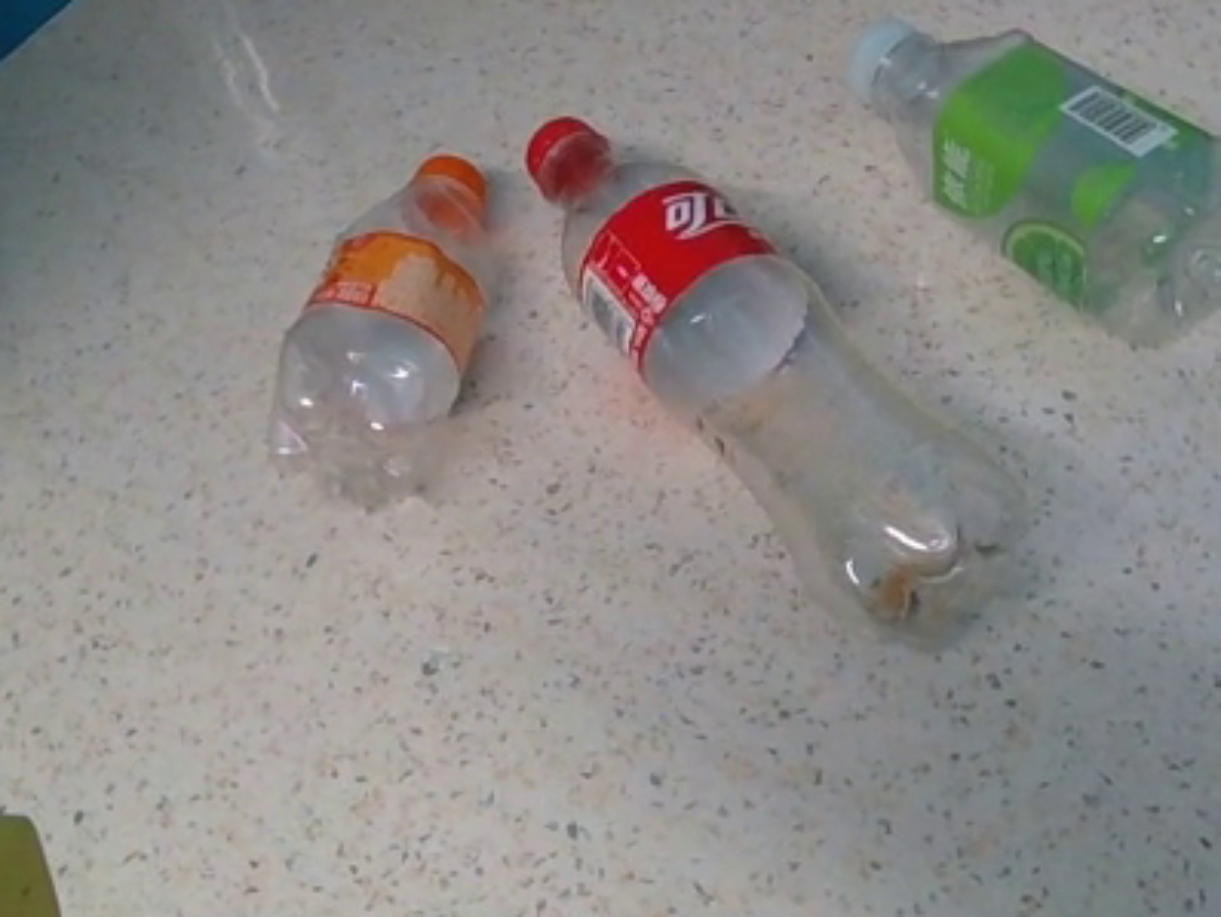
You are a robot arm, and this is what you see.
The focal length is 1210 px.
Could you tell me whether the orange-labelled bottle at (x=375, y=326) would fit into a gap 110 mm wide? Yes.
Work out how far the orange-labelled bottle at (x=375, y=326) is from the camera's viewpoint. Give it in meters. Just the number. 0.389
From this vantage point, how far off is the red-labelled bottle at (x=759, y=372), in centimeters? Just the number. 36.9
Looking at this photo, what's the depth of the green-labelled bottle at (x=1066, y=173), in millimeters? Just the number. 373
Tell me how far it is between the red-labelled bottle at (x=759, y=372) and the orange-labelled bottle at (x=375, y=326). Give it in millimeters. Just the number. 125
